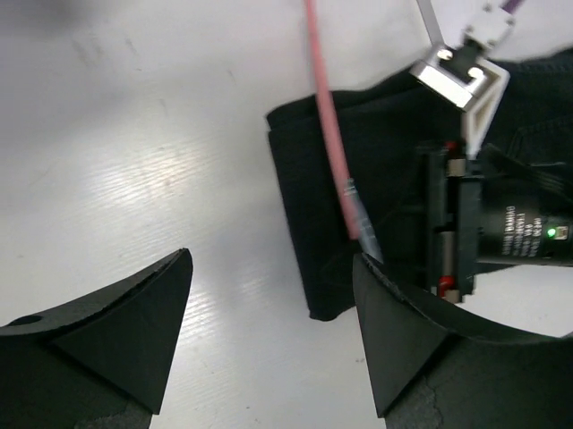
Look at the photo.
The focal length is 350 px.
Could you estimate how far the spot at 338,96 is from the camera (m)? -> 0.312
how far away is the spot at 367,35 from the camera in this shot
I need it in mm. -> 325
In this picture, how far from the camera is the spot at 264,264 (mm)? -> 325
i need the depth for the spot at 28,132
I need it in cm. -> 28.0
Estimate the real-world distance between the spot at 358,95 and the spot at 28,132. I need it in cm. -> 27.8
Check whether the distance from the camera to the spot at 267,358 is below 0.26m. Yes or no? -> No
